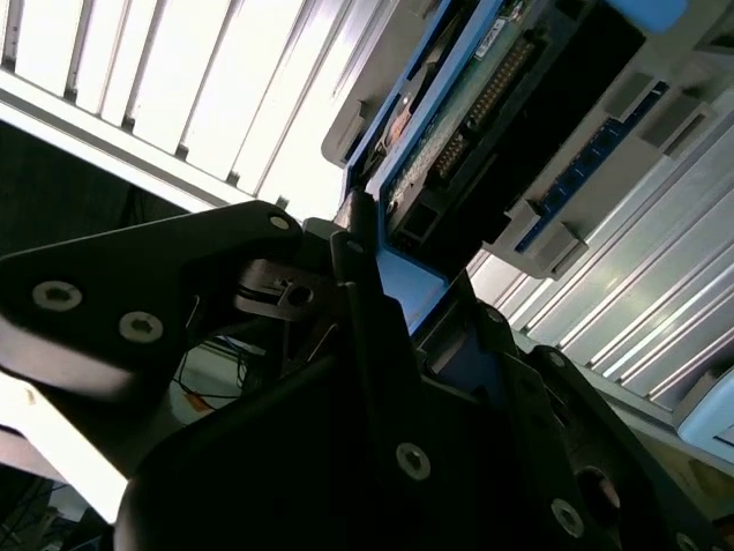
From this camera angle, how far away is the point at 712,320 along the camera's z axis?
396 millimetres

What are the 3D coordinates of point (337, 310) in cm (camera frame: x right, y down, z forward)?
(-0.6, 0.7, 9.9)

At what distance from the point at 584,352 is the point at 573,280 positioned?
84 mm

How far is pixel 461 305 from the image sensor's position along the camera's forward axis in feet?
0.44

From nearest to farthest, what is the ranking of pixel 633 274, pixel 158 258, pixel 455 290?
pixel 158 258
pixel 455 290
pixel 633 274

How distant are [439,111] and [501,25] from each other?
2.9 centimetres

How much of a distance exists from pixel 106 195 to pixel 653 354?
128.2 centimetres

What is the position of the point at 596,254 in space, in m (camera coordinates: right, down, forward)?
(0.183, -0.017, 0.364)

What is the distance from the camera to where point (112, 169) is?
1.094 feet

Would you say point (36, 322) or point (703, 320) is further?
point (703, 320)

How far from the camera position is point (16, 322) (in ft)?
0.21

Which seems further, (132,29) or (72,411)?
(132,29)

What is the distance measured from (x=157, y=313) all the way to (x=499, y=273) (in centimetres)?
33.2

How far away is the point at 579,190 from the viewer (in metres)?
0.33

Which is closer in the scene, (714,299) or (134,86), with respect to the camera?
(134,86)

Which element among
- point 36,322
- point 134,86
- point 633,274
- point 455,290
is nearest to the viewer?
point 36,322

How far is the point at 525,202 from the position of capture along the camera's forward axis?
0.33 m

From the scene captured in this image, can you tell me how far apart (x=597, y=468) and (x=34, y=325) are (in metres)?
0.11

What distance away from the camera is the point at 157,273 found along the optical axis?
0.270 ft

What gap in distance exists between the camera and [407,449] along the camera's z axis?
0.07m

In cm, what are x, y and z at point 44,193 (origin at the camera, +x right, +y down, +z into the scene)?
(-87.4, -22.2, 121.9)

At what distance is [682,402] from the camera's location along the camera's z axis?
1.396ft

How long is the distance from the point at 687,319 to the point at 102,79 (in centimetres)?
49.7
